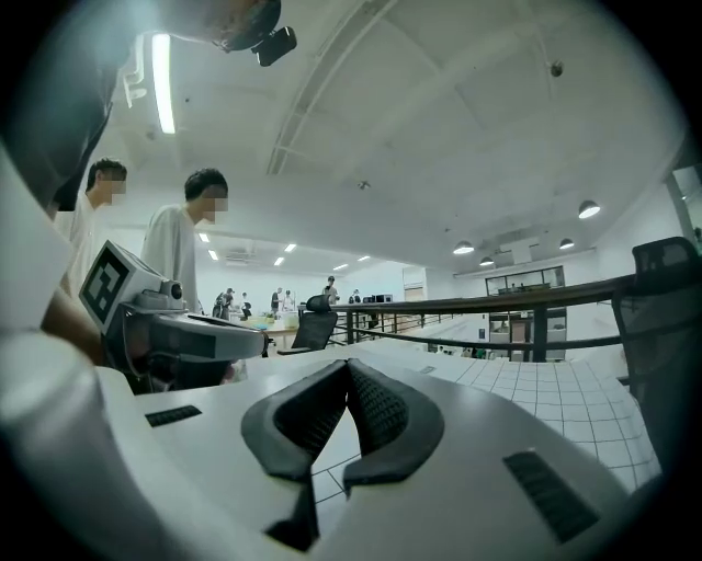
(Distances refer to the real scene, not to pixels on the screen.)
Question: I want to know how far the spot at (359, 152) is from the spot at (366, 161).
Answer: 26 centimetres.

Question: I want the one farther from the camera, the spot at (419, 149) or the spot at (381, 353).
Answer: The spot at (419, 149).

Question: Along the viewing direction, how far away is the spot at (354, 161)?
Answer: 268 centimetres.

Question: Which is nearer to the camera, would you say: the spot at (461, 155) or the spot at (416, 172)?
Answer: The spot at (461, 155).

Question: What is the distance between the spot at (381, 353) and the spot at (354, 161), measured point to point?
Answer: 314 centimetres.

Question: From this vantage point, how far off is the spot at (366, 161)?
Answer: 269 centimetres.

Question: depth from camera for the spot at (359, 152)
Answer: 249 centimetres.

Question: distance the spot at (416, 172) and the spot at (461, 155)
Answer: 92 centimetres.

